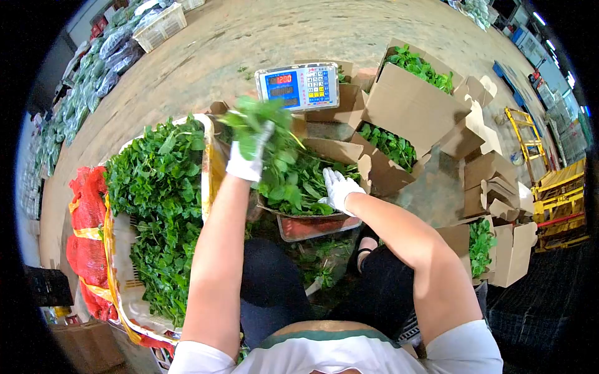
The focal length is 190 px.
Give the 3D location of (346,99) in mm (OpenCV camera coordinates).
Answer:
(169, -382, 717)

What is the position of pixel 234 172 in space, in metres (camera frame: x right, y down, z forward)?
(-0.116, -0.031, 0.296)

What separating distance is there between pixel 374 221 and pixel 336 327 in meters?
0.194

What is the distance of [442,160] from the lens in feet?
2.699

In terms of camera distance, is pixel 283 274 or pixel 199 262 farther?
pixel 283 274

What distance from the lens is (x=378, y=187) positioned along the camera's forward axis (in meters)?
0.700

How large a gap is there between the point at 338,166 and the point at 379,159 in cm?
17.9

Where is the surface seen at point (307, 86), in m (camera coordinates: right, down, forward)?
(0.004, -0.304, 0.493)

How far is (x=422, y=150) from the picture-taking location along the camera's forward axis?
0.595 metres

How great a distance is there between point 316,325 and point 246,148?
0.293 metres

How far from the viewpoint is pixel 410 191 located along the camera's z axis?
70.9cm

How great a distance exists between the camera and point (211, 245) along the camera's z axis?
0.243m

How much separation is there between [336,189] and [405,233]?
225mm

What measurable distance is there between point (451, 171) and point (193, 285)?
1.139 m

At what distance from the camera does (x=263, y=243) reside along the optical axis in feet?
2.314

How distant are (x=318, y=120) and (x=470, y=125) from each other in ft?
2.342

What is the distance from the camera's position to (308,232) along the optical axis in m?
0.641

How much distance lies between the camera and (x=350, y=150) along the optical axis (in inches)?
18.80

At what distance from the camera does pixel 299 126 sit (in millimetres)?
720
